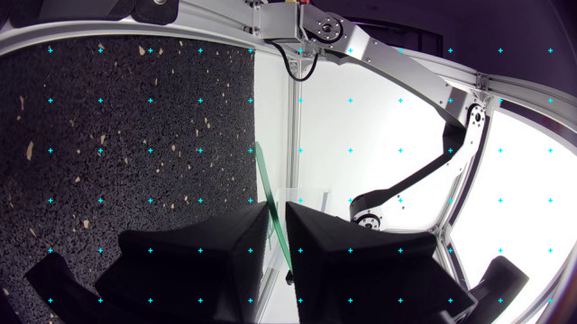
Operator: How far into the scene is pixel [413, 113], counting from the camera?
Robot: Roughly 620 mm from the viewpoint.
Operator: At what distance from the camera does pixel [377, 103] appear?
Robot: The depth is 646 mm.
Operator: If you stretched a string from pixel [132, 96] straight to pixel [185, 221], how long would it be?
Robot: Roughly 139 mm.
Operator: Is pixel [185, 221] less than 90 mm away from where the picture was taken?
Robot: Nope
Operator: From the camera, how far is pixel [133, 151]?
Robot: Close to 125 mm.
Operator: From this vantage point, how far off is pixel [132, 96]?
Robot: It's 117 mm away.
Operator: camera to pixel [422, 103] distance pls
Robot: Maybe 595 mm.
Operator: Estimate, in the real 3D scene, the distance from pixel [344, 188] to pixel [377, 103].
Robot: It comes to 360 mm.
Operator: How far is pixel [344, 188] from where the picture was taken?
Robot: That's 798 mm.
